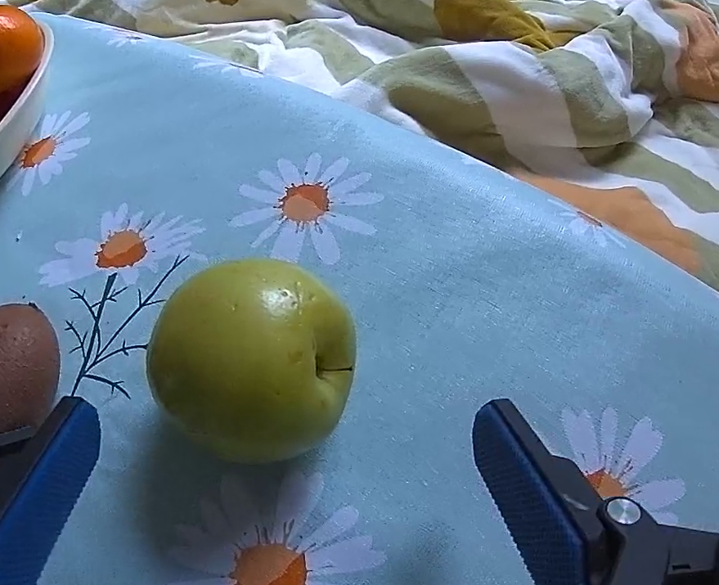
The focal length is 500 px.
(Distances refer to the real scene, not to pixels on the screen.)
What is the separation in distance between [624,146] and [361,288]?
428mm

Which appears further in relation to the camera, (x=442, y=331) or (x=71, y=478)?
(x=442, y=331)

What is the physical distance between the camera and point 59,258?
0.600ft

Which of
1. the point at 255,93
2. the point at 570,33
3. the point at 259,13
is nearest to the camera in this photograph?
the point at 255,93

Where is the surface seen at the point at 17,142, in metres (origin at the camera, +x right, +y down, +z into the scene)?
(-0.168, -0.074, 0.200)

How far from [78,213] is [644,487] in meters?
0.243

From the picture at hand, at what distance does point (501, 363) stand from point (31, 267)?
189 mm

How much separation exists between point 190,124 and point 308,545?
187 mm

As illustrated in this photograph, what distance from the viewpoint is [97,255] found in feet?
0.600

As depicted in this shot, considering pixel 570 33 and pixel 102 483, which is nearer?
pixel 102 483

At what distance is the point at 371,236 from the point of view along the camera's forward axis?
0.182 metres

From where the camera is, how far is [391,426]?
0.484ft

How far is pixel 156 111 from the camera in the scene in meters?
0.225

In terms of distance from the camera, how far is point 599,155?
0.442 metres

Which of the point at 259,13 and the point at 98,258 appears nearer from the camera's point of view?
the point at 98,258

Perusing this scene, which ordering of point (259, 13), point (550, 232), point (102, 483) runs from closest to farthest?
point (102, 483) < point (550, 232) < point (259, 13)

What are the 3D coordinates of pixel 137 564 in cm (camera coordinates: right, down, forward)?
(-6.4, 8.4, 12.6)

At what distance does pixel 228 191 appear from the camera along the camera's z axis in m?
0.195

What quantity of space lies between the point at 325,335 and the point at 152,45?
24.6 centimetres

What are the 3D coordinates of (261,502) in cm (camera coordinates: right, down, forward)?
(-2.7, 6.2, 13.7)

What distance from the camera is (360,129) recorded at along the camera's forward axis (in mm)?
209

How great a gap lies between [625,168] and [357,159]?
0.360 metres

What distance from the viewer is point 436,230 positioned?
182 millimetres
